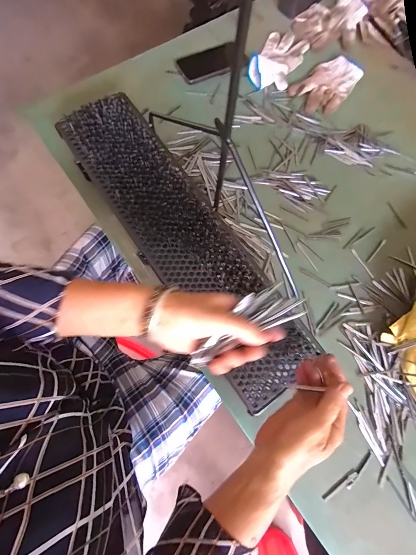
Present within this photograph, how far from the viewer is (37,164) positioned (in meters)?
1.38

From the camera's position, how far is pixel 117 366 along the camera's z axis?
0.48 meters

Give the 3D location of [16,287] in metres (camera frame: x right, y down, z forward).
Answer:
(-0.194, 0.011, 0.268)

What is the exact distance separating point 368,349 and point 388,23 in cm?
83.8

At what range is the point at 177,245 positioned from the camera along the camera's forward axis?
0.43m

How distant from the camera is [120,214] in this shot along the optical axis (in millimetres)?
456

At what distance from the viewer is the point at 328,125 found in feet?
1.99

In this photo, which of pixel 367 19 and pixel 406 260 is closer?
pixel 406 260

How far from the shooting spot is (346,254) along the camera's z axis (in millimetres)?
520

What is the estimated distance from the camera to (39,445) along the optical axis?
23.2 cm

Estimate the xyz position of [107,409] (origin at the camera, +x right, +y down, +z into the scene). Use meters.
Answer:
(-0.156, 0.205, 0.411)

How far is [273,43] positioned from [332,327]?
0.70 meters

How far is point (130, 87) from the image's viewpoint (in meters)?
0.65

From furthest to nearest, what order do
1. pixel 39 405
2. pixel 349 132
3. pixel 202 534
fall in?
pixel 349 132
pixel 202 534
pixel 39 405

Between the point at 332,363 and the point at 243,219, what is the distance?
317mm

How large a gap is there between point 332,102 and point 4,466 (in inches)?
31.85

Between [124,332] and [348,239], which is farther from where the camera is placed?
[348,239]

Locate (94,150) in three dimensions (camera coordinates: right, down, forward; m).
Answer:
(-0.199, -0.223, 0.462)

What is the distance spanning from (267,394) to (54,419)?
0.27 m

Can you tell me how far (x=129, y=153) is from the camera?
457 mm

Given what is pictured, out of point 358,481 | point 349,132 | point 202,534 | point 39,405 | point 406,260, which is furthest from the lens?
point 349,132

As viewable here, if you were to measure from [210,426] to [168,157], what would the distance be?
90.7 cm

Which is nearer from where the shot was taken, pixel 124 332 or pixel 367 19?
pixel 124 332
